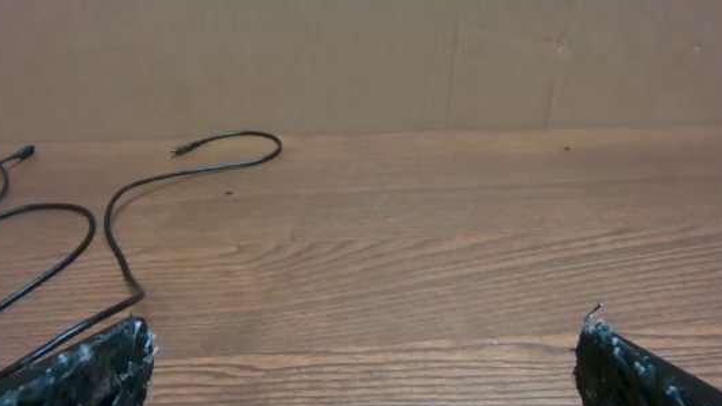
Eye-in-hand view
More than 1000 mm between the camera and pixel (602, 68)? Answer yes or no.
no

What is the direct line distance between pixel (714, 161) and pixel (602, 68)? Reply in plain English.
The distance from pixel (714, 161) to pixel (602, 68) is 183 mm.

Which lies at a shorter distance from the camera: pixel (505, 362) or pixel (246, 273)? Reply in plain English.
In this photo, of pixel (505, 362) and pixel (246, 273), the one closer to the camera is pixel (505, 362).

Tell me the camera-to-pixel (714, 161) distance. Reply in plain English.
The z-distance from the camera to pixel (714, 161) is 530 mm.

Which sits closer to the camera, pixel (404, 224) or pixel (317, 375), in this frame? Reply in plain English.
Of the two, pixel (404, 224) and pixel (317, 375), the one nearest the camera is pixel (317, 375).

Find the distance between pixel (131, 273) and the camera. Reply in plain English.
The depth of pixel (131, 273) is 371 mm.

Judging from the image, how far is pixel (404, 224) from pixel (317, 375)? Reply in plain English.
The estimated distance from pixel (317, 375) to pixel (404, 224) is 180 mm.

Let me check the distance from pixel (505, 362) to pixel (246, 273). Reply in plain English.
The vector from pixel (505, 362) to pixel (246, 273) has a length of 212 mm.

